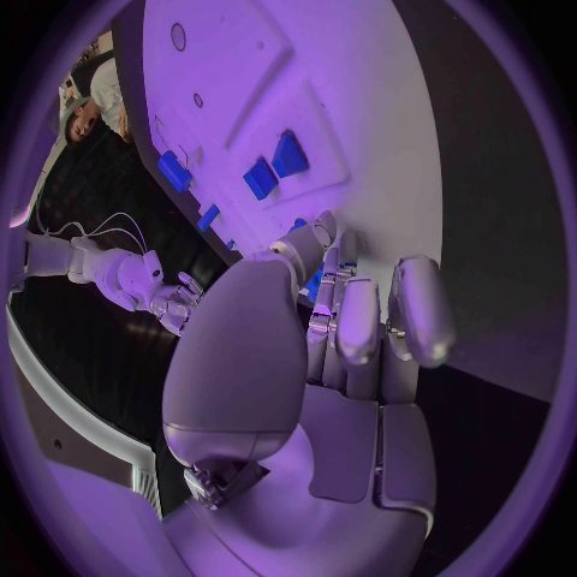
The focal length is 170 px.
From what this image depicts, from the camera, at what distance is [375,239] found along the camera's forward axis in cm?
11.8

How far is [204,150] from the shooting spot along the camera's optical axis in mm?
158

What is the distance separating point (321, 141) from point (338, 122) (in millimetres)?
14

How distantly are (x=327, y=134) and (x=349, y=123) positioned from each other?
0.54 inches

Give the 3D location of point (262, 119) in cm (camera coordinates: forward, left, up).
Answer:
(9.3, 2.0, 9.8)

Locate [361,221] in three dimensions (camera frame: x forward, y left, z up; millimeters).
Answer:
(115, -55, 42)

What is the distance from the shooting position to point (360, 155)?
0.259 ft

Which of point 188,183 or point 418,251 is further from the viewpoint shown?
point 188,183

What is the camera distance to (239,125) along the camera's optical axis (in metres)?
0.106

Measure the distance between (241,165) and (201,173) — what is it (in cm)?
12.4

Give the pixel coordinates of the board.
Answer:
(361, 97)

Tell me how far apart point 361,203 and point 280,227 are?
0.109 meters

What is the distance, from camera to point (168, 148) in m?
0.186

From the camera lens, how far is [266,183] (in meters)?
0.118

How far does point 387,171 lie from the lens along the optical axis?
0.076 meters

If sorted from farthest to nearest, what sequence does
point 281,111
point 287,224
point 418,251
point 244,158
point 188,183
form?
point 188,183 > point 287,224 > point 244,158 > point 418,251 > point 281,111

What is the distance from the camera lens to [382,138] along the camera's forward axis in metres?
0.064

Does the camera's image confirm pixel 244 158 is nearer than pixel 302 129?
No
